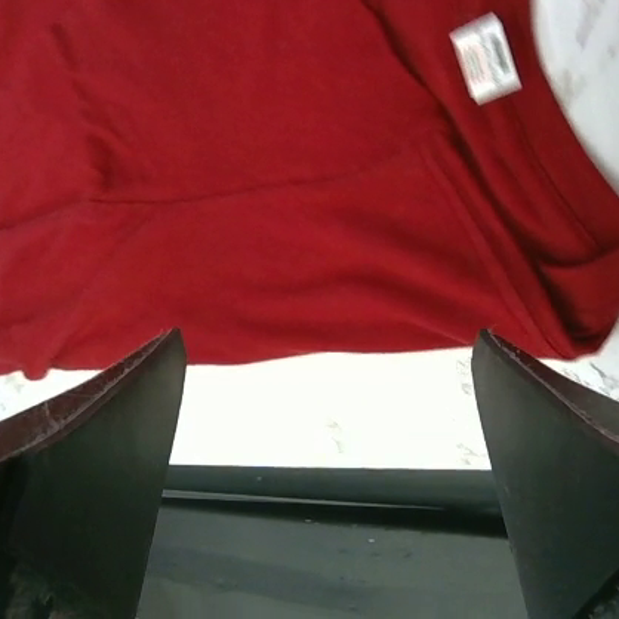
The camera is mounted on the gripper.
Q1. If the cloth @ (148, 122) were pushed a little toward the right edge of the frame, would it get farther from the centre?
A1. no

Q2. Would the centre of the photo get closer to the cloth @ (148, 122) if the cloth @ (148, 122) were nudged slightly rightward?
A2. yes

